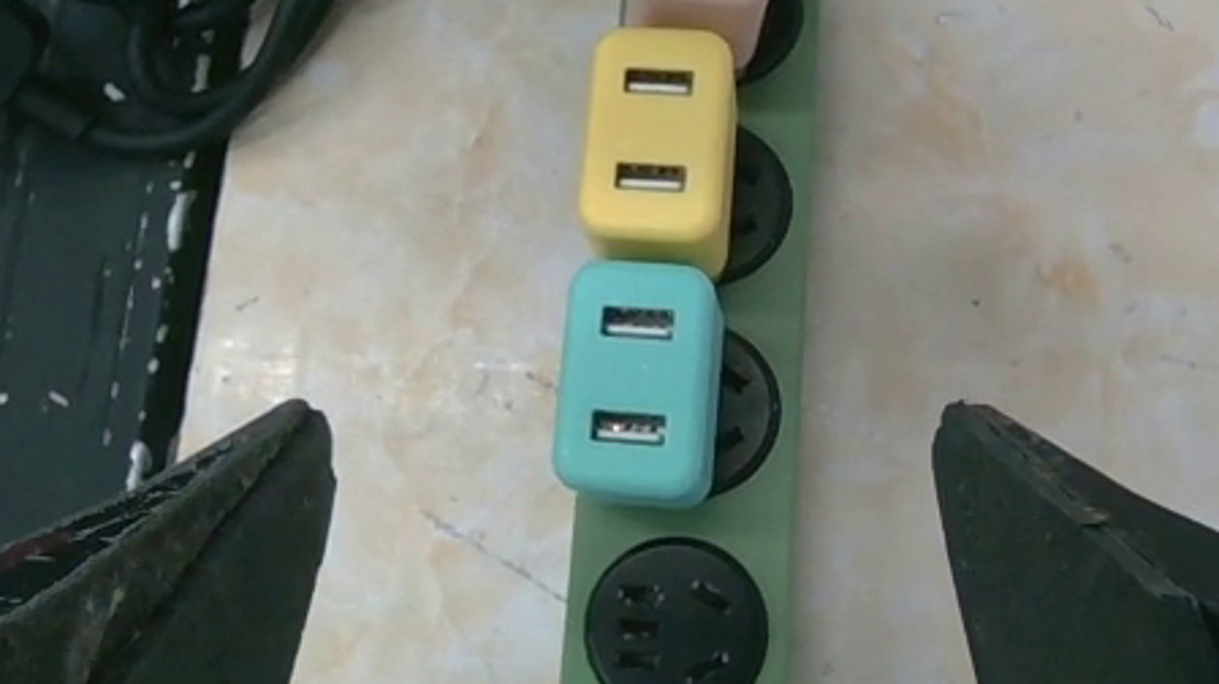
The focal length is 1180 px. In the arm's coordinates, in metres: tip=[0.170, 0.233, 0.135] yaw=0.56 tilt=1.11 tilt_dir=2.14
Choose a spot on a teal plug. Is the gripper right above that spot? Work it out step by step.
Teal plug: at (633, 441)
Where the gripper would land: (652, 462)
Gap right in the picture ≈ -0.004 m
Gap up in the picture ≈ 0.004 m
Picture right, in the arm's axes = (cos(yaw), sin(yaw)) = (cos(0.56), sin(0.56)) = (0.847, 0.531)
Picture up, in the arm's axes = (-sin(yaw), cos(yaw)) = (-0.531, 0.847)
Move = gap right × picture right + gap up × picture up = -0.004 × (0.847, 0.531) + 0.004 × (-0.531, 0.847) = (-0.006, 0.001) m
New position = tip + move = (0.170, 0.233) + (-0.006, 0.001) = (0.164, 0.234) m
Distance to move = √((-0.006)² + 0.001²) = 0.006 m
Lined up (within 0.02 m)? 0.006 < 0.02, so yes
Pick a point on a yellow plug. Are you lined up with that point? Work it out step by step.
Yellow plug: at (658, 139)
Where the gripper would land: (652, 462)
Gap right in the picture ≈ 0.000 m
Gap up in the picture ≈ 0.057 m
Picture right, in the arm's axes = (cos(yaw), sin(yaw)) = (cos(0.56), sin(0.56)) = (0.847, 0.531)
Picture up, in the arm's axes = (-sin(yaw), cos(yaw)) = (-0.531, 0.847)
Move = gap right × picture right + gap up × picture up = 0.000 × (0.847, 0.531) + 0.057 × (-0.531, 0.847) = (-0.030, 0.048) m
New position = tip + move = (0.170, 0.233) + (-0.030, 0.048) = (0.140, 0.281) m
Distance to move = √((-0.030)² + 0.048²) = 0.057 m
Lined up (within 0.02 m)? 0.057 ≥ 0.02, so no
